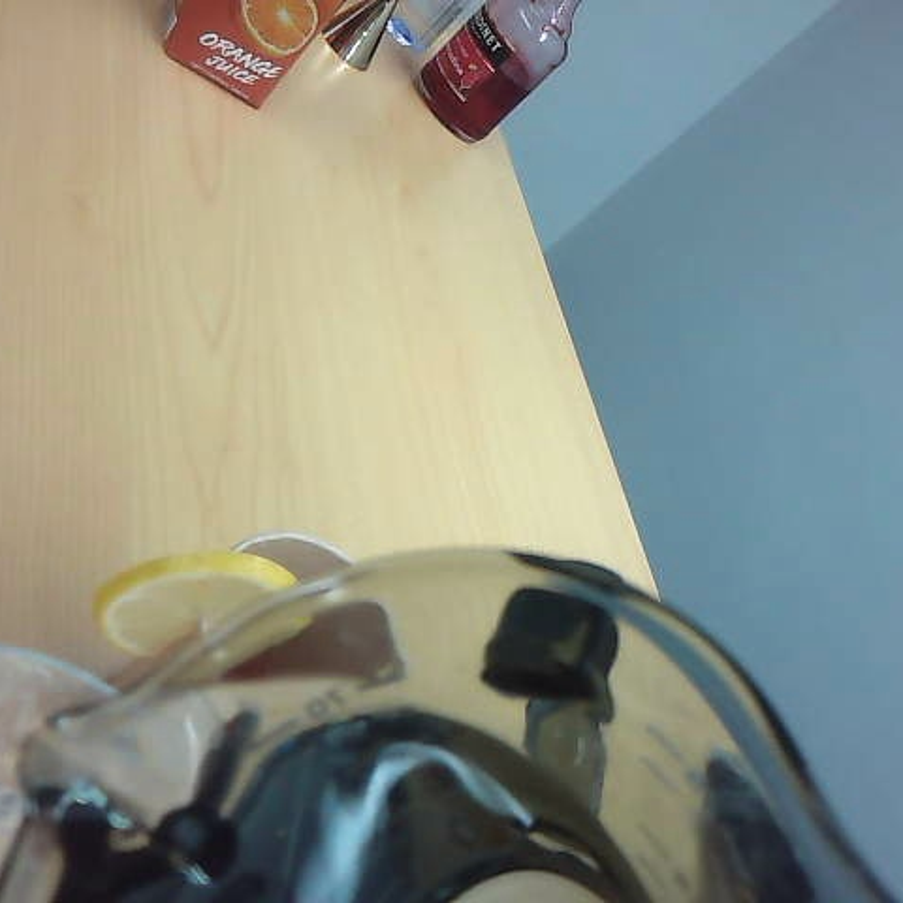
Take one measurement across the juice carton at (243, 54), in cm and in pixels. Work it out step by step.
Physical span ≈ 8.3 cm
Edge pixels: (168, 54), (301, 54)
Span in pixels = 301 - 168 = 133 px
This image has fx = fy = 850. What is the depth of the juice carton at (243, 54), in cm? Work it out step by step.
Depth = focal length * physical span / span in pixels = 850 * 8.3 / 133 = 53.0 cm
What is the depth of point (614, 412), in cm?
213.5
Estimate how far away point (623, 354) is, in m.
2.176
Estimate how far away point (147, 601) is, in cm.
24.4
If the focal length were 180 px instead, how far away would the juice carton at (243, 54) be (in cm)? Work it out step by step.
Depth = focal length * physical span / span in pixels = 180 * 8.3 / 133 = 11.2 cm
